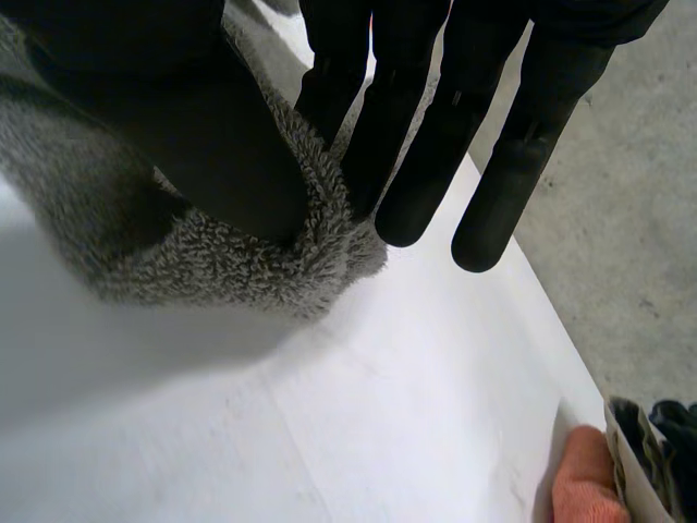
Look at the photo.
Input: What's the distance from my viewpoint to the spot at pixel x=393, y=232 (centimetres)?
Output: 13.1 cm
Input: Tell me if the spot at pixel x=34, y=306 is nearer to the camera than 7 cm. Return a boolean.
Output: false
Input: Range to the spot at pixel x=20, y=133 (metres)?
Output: 0.146 m
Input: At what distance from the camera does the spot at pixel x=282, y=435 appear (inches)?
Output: 6.9 in
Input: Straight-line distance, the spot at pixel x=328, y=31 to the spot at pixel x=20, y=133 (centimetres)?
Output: 11.1 cm
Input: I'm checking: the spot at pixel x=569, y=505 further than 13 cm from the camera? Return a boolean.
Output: true
